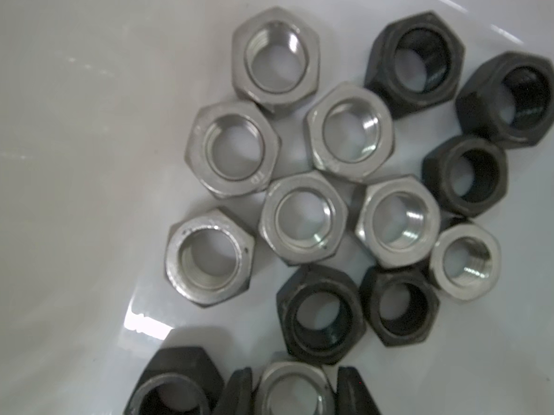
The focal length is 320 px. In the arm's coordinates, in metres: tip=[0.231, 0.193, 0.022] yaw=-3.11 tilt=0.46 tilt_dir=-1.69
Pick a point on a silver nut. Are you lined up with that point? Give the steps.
Silver nut: pixel (294, 412)
Where the gripper would land: (291, 378)
Offset right in the picture ≈ 0.001 m
Offset up in the picture ≈ -0.011 m
Picture right, in the arm's axes = (cos(yaw), sin(yaw)) = (cos(-3.11), sin(-3.11)) = (-1.000, -0.032)
Picture up, in the arm's axes = (-sin(yaw), cos(yaw)) = (0.032, -1.000)
Move = offset right · picture right + offset up · picture up = 0.001 · (-1.000, -0.032) + (-0.011) · (0.032, -1.000) = (-0.001, 0.011) m
Goal = tip + move = (0.231, 0.193) + (-0.001, 0.011) = (0.230, 0.204) m
Distance to move = √((-0.001)² + 0.011²) = 0.011 m
Lined up (within 0.02 m)? 0.011 < 0.02, so yes
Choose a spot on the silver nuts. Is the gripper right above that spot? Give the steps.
Silver nuts: pixel (233, 147)
Where the gripper would land: (291, 378)
Offset right in the picture ≈ -0.020 m
Offset up in the picture ≈ 0.068 m
Picture right, in the arm's axes = (cos(yaw), sin(yaw)) = (cos(-3.11), sin(-3.11)) = (-1.000, -0.032)
Picture up, in the arm's axes = (-sin(yaw), cos(yaw)) = (0.032, -1.000)
Move = offset right · picture right + offset up · picture up = -0.020 · (-1.000, -0.032) + 0.068 · (0.032, -1.000) = (0.022, -0.067) m
Goal = tip + move = (0.231, 0.193) + (0.022, -0.067) = (0.253, 0.126) m
Distance to move = √(0.022² + (-0.067)²) = 0.071 m
Lined up (within 0.02 m)? 0.071 ≥ 0.02, so no
